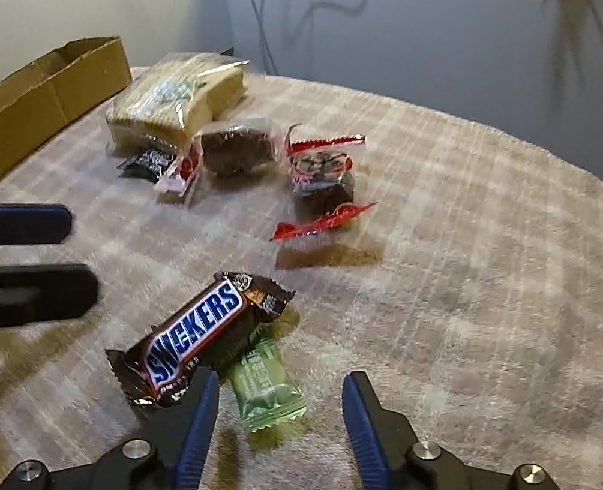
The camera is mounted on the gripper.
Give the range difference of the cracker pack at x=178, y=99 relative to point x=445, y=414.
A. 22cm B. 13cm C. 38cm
B
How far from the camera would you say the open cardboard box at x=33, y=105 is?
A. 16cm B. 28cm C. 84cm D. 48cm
B
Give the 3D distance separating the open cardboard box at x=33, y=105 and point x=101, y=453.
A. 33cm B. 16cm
A
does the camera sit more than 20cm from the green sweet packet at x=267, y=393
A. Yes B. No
B
